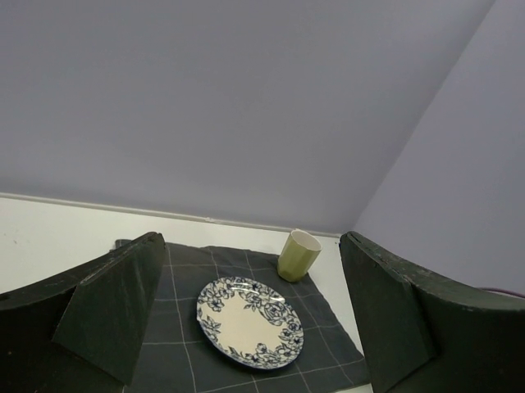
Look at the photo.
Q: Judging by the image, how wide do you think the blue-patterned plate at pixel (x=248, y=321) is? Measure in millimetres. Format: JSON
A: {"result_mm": 213}
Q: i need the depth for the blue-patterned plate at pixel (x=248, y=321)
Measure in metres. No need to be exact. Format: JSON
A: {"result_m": 0.61}
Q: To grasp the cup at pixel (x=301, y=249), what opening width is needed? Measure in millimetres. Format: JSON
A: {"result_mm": 75}
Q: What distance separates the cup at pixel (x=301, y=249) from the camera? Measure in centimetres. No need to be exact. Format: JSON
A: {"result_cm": 74}
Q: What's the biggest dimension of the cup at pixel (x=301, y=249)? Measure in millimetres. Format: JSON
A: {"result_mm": 128}
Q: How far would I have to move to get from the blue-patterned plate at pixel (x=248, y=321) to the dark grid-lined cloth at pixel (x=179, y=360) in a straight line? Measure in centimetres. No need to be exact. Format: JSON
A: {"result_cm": 16}
